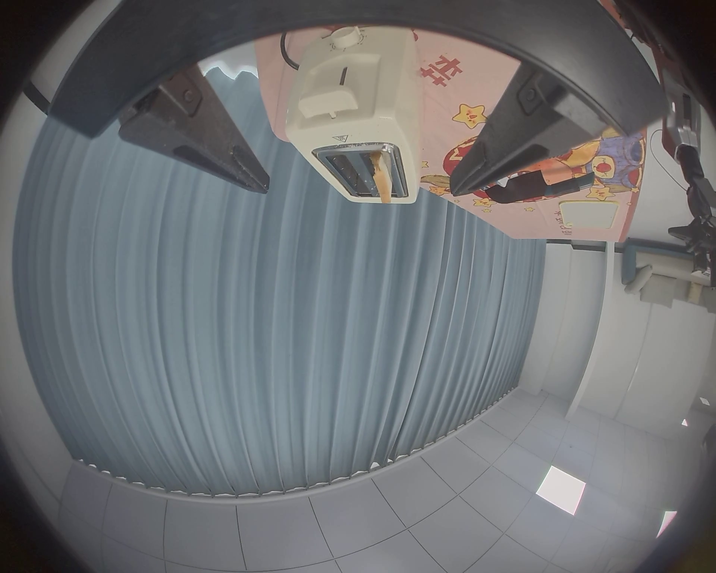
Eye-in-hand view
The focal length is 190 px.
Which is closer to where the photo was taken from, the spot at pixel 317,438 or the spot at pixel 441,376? the spot at pixel 317,438
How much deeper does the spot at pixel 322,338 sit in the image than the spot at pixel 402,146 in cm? approximately 86.8cm
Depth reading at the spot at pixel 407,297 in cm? approximately 121.7cm
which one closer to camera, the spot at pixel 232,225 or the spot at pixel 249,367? the spot at pixel 232,225
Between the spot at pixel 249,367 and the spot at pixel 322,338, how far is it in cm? approximately 41.5cm
